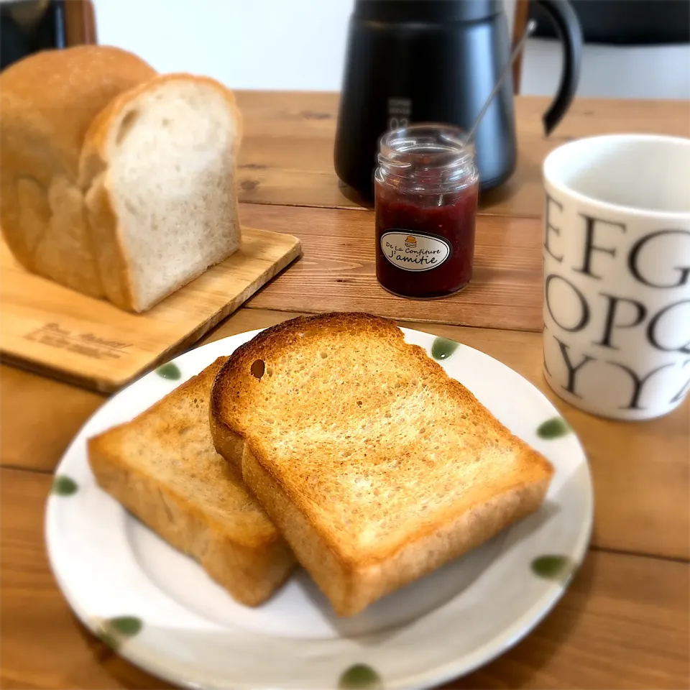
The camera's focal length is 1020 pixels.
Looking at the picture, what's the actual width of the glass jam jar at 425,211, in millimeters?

Approx. 50 millimetres.

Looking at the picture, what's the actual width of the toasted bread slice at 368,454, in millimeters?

Approx. 125 millimetres.

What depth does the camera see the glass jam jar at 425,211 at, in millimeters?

Approx. 493 millimetres.

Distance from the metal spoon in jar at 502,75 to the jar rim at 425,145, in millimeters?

Approx. 57 millimetres.

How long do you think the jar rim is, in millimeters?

Approx. 50 millimetres.

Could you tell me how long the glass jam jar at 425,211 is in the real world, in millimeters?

Approx. 85 millimetres.

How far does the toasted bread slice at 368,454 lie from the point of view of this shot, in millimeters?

Approx. 399 millimetres.

